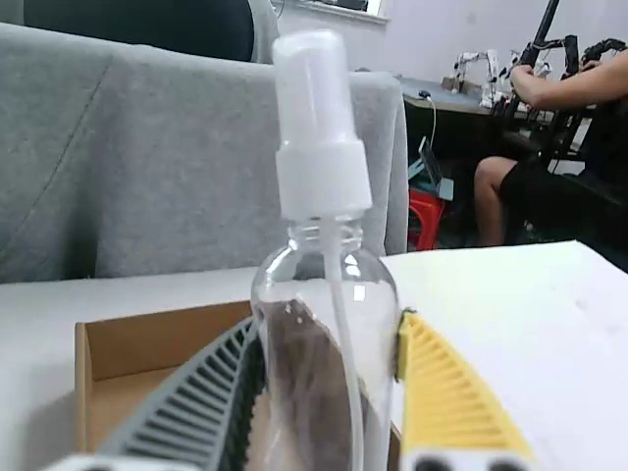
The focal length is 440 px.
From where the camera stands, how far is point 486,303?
1.726 feet

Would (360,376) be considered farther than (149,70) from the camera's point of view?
No

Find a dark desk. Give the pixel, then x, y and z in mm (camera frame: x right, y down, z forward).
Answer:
(461, 108), at (601, -534, 1823)

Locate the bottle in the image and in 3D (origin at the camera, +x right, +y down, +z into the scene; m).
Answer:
[324,324], at (0.002, 0.022, 0.112)

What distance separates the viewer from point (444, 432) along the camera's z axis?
0.09 meters

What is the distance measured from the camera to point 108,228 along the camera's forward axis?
464 millimetres

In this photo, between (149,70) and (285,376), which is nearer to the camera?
(285,376)

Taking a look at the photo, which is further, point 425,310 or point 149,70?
point 425,310

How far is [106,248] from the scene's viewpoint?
478mm

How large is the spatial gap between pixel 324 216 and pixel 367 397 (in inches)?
1.99

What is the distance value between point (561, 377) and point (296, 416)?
397 millimetres

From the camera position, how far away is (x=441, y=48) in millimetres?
2677

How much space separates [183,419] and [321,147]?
2.59 inches

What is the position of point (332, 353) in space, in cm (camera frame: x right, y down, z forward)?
(0.4, 3.0, 11.4)

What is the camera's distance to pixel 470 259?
0.62m

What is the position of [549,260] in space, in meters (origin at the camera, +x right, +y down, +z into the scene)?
(0.339, 0.032, 0.646)

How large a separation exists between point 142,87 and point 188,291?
0.671 feet

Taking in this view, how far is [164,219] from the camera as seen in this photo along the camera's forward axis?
47.5 cm

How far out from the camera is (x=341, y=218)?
11.0cm
